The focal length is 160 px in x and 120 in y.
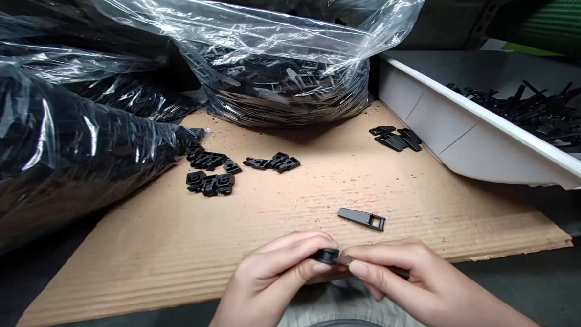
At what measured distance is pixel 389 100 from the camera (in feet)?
1.08

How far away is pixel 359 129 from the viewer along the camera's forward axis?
0.30 metres

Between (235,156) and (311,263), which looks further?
(235,156)

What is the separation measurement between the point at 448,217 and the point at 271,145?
11.85 inches

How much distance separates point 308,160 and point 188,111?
32.2cm

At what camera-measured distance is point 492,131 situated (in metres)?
0.14

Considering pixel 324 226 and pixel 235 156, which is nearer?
pixel 324 226

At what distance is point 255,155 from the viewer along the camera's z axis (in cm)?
27.8

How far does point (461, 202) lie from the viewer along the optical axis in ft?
0.56

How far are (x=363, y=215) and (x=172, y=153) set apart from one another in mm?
301

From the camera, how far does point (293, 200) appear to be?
0.704ft

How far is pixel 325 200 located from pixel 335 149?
12.4cm

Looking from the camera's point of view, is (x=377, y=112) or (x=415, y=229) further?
(x=377, y=112)

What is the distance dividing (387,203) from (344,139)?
16.6cm

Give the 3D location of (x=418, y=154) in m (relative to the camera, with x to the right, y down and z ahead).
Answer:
(0.224, -0.020, 0.236)

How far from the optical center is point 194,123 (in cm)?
37.3

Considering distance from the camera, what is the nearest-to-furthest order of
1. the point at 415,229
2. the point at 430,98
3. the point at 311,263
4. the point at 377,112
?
the point at 311,263
the point at 415,229
the point at 430,98
the point at 377,112

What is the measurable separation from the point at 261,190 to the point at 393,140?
9.89 inches

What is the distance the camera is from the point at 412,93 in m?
0.25

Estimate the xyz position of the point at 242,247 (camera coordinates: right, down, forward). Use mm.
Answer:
(-50, 122, 184)

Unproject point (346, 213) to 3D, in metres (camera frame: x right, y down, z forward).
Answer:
(0.069, 0.083, 0.183)

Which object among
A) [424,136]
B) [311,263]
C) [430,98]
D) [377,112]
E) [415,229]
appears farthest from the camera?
[377,112]

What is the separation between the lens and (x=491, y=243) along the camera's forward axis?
13.6 centimetres
